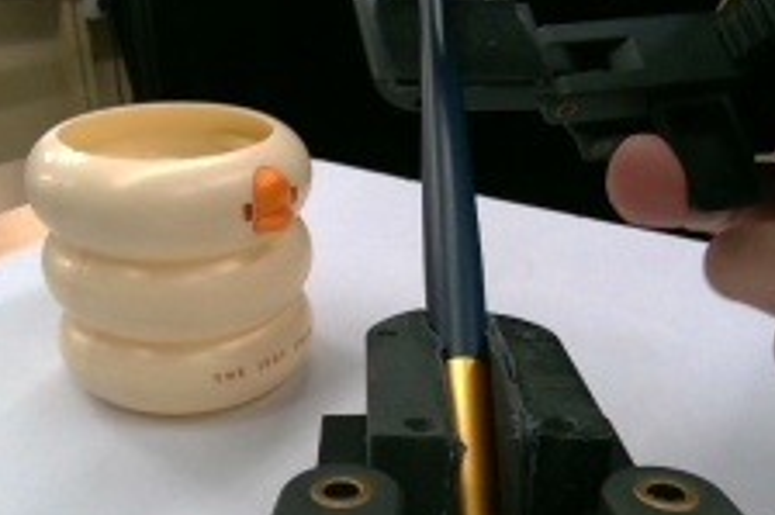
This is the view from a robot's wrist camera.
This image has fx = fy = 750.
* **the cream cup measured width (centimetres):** 10
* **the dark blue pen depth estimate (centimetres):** 11
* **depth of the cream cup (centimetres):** 25
